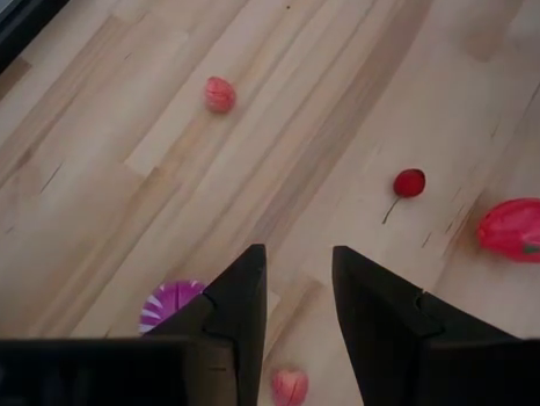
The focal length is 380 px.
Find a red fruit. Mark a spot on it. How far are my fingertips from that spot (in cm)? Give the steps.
Where the fingertips would meet: at (300, 266), depth ≈ 11.0 cm
Red fruit: at (532, 230), depth ≈ 25.4 cm
Ahead = object depth − fingertip depth = 25.4 − 11.0 = 14.4 cm
Right of the fingertips ≈ 17.2 cm
Down from the fingertips ≈ 0.1 cm
Distance = √(ahead² + right² + down²) = √(14.4² + 17.2² + 0.1²) = 22.4 cm
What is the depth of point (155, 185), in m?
0.29
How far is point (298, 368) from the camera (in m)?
0.27
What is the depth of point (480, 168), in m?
0.31
